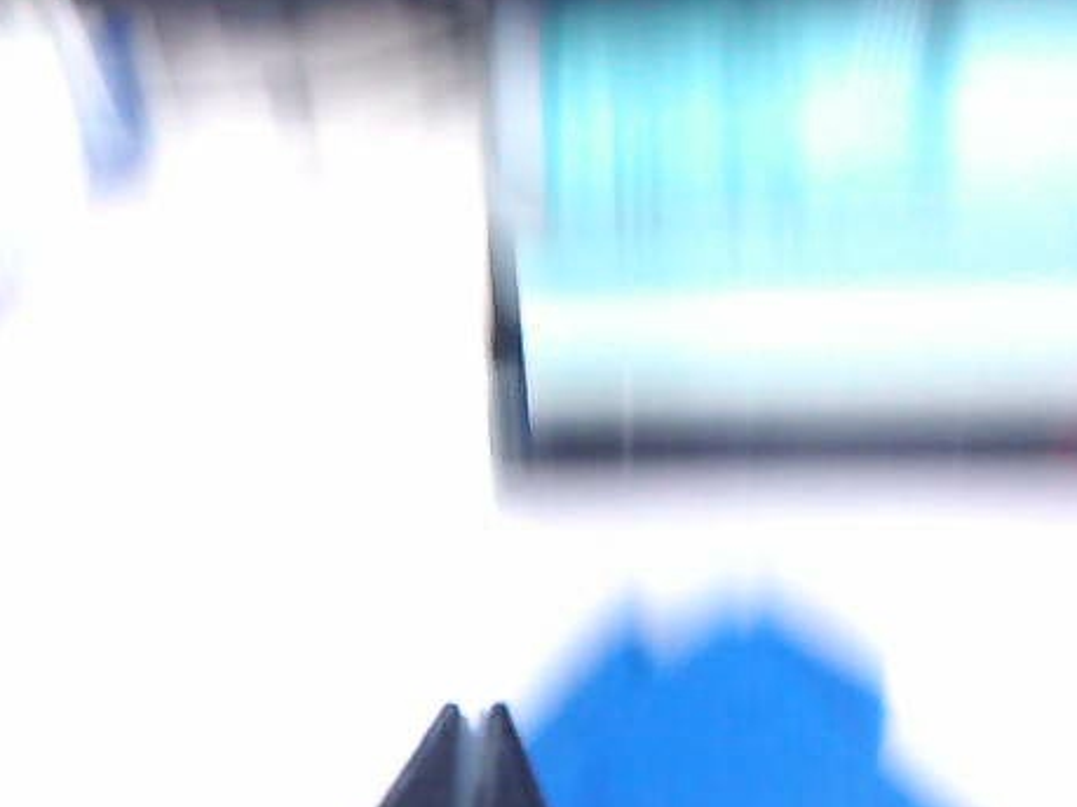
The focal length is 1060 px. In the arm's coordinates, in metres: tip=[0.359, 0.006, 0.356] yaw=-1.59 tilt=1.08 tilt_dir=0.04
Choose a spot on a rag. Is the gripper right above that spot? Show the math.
Rag: at (747, 754)
Going straight down, the gripper lands: below the picture
Gap right in the picture: about 0.034 m
Gap up in the picture: about 0.039 m
Picture right, in the arm's axes = (cos(yaw), sin(yaw)) = (cos(-1.59), sin(-1.59)) = (-0.019, -1.000)
Picture up, in the arm's axes = (-sin(yaw), cos(yaw)) = (1.000, -0.019)
Move = gap right * picture right + gap up * picture up = 0.034 * (-0.019, -1.000) + 0.039 * (1.000, -0.019) = (0.038, -0.035) m
Target = tip + move = (0.359, 0.006) + (0.038, -0.035) = (0.397, -0.029) m
Length of the move = sqrt(0.038^2 + (-0.035)^2) = 0.052 m
Lined up (within 0.02 m)? 0.052 >= 0.02, so no
